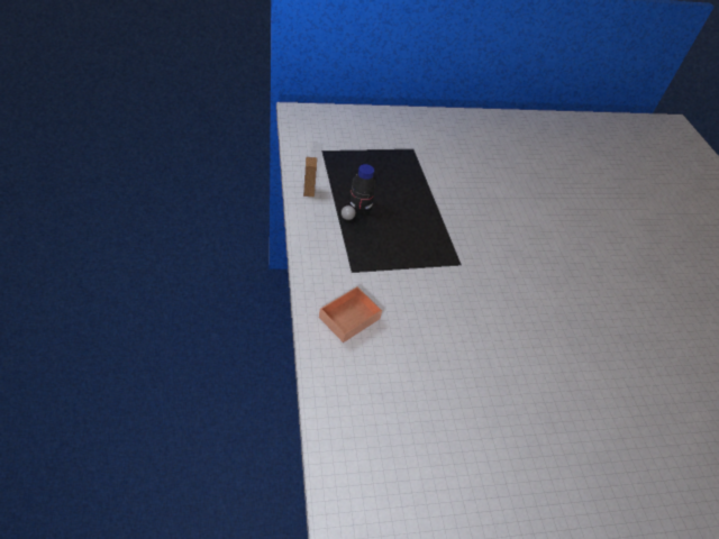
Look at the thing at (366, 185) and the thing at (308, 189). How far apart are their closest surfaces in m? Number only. 0.076
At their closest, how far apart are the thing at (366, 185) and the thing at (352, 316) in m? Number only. 0.217
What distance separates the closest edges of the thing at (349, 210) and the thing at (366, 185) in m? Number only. 0.008
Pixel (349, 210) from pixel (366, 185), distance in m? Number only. 0.061
